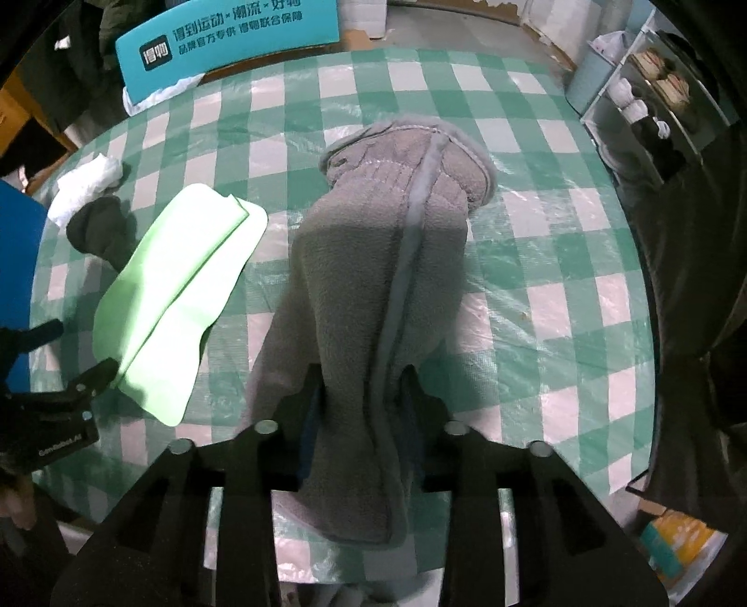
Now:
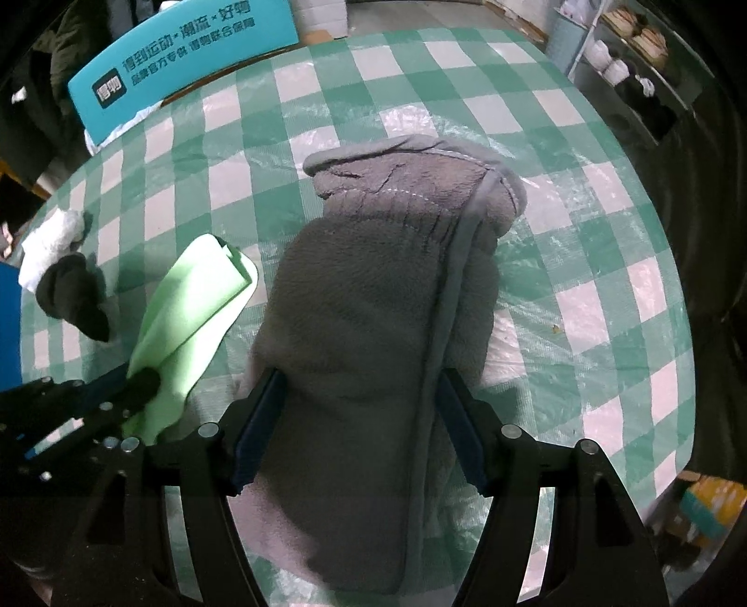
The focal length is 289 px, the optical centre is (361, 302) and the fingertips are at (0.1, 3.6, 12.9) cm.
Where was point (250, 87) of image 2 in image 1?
[295, 79]
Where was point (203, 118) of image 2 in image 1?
[250, 98]
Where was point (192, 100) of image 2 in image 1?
[242, 80]
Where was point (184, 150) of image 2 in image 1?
[230, 123]
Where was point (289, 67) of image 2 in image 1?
[332, 67]
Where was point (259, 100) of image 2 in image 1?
[302, 91]
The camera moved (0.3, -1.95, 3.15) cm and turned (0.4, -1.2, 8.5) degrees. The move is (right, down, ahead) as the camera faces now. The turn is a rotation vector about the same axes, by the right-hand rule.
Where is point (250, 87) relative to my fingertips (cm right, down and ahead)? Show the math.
Match in image 1: (295, 79)
Lens distortion: too large to triangulate
Depth by eye ≈ 15.9 cm
Right of the camera ≈ -8.3 cm
Down from the camera ≈ -16.0 cm
Offset = (right, down, depth) - fingertips = (-8.3, -16.0, 15.9) - (0.1, 3.6, 12.9) = (-8.4, -19.6, 3.0) cm
Between the fingers? no
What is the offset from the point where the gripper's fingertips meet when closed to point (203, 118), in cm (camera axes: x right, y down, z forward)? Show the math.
Match in image 1: (250, 98)
Lens distortion: too large to triangulate
Depth by eye ≈ 16.1 cm
Right of the camera ≈ -12.0 cm
Down from the camera ≈ -13.9 cm
Offset = (right, down, depth) - fingertips = (-12.0, -13.9, 16.1) - (0.1, 3.6, 12.9) = (-12.1, -17.5, 3.2) cm
Between the fingers? no
